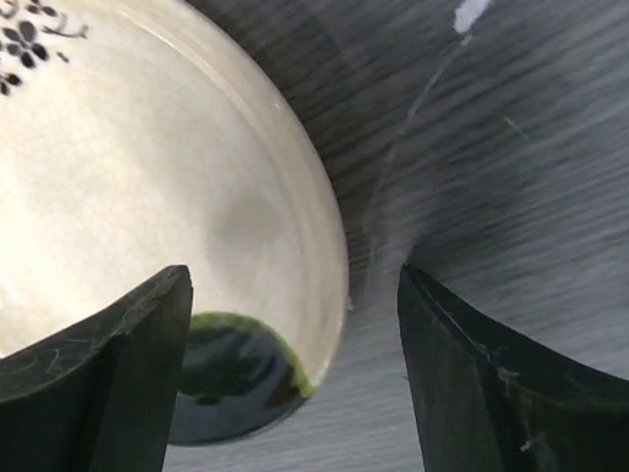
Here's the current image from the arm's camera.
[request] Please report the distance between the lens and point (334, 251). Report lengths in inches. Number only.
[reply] 5.6
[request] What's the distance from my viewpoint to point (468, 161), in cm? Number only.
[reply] 13.2
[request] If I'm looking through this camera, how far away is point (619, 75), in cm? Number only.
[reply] 11.3
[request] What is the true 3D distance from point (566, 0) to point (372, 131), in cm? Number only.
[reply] 4.9
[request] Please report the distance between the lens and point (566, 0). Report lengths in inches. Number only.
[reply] 4.3
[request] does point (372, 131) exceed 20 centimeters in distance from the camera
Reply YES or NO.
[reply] NO.
